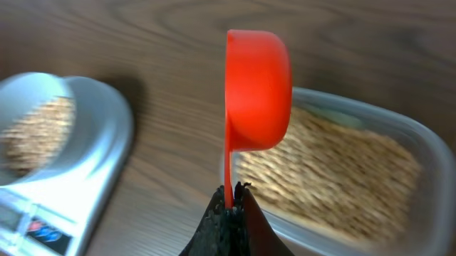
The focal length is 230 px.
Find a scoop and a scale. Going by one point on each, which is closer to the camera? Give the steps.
Scoop: pixel (257, 68), depth ≈ 9.8 cm
Scale: pixel (51, 203), depth ≈ 26.4 cm
Comparison: 9.8 < 26.4
Closer: scoop
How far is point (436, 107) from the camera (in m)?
0.25
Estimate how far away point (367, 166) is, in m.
0.20
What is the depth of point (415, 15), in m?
0.29
